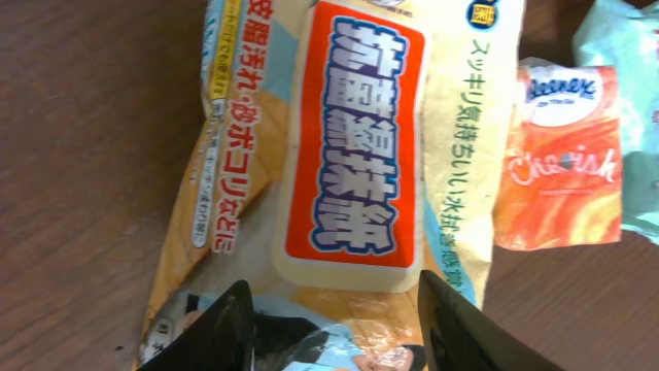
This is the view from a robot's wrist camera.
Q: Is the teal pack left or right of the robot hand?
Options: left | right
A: right
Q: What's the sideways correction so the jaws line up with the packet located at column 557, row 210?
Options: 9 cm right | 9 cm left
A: 9 cm right
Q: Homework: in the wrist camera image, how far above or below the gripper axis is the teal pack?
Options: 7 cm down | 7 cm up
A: 7 cm up
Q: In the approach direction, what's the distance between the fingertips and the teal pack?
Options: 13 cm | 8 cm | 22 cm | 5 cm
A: 8 cm
